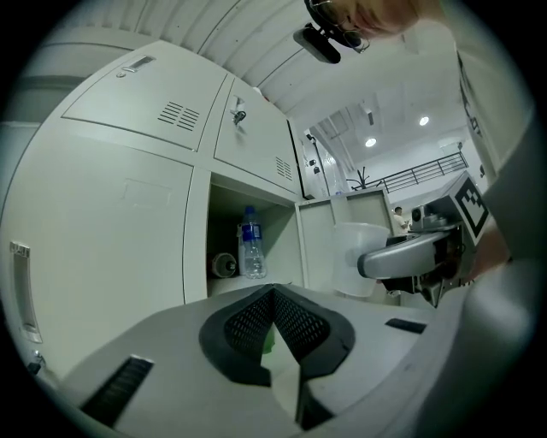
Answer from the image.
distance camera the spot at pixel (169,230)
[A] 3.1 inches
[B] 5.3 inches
[B]
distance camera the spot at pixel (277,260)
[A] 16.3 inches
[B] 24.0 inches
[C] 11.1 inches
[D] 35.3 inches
[A]
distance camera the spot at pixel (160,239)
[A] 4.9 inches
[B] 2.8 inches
[A]
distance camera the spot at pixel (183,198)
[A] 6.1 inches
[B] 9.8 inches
[A]
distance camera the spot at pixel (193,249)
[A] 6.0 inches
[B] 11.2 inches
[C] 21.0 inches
[A]
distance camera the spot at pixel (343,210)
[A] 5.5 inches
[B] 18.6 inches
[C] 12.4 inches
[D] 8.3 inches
[C]
